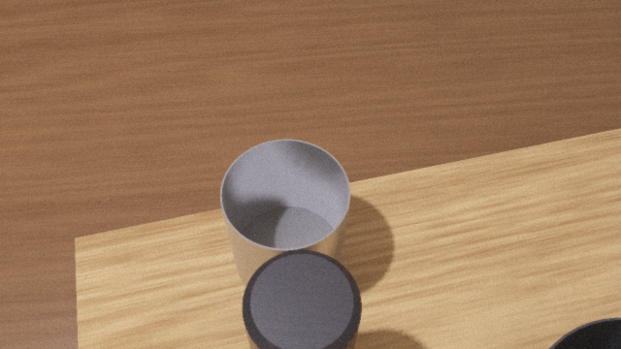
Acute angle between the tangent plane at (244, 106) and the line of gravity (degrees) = 90
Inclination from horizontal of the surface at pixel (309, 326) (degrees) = 0
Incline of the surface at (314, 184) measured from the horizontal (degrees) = 90
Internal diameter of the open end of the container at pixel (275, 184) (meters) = 0.074
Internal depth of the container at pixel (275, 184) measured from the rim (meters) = 0.080
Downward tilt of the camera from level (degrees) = 57
